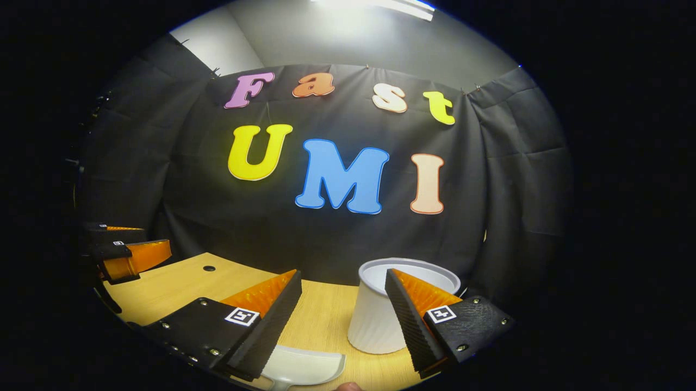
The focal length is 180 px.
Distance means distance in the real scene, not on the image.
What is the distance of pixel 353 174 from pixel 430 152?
1.071ft

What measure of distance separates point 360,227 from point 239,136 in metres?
0.581

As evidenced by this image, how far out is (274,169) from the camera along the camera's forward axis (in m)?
0.550

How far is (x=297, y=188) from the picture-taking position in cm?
56.1

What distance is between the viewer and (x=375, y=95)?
58.3 centimetres

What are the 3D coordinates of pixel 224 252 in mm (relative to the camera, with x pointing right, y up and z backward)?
(-451, -171, -556)

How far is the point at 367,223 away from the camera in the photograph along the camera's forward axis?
0.587 m

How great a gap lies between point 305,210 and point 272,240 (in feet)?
0.541

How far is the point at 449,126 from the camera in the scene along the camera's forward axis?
0.623 meters

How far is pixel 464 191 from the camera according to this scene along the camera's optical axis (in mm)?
612

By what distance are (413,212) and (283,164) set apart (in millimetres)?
480

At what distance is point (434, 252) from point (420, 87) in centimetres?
87.4

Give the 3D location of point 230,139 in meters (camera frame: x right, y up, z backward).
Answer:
(-0.423, 0.309, -0.521)

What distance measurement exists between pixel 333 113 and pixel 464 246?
0.790 meters

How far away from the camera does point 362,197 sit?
1.899ft

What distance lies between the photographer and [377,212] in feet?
1.926

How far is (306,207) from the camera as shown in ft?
1.852

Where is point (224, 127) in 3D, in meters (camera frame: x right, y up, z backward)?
(-0.469, 0.379, -0.513)
